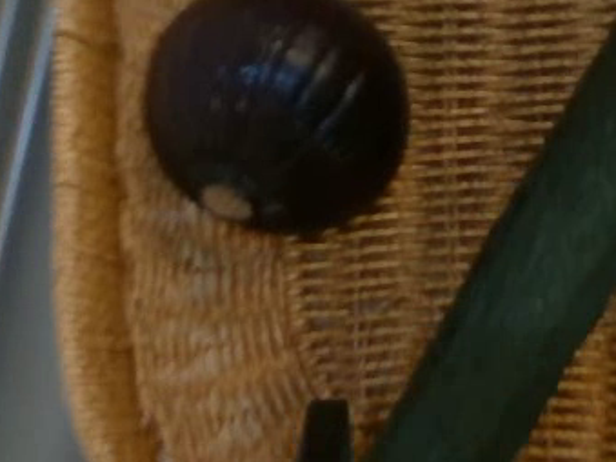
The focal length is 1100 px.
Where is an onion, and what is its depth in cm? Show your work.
Position in the image: (277, 102)
Edge pixels: (144, 107), (407, 107)
Span in pixels = 407 - 144 = 263 px
Real span ≈ 7.8 cm
Distance = focal length × real span / span in pixels = 1100 × 7.8 / 263 = 32.6 cm
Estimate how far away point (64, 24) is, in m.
0.334
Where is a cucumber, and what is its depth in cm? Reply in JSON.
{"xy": [584, 204], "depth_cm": 29.3}
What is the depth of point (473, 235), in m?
0.354
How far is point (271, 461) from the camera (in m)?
0.345
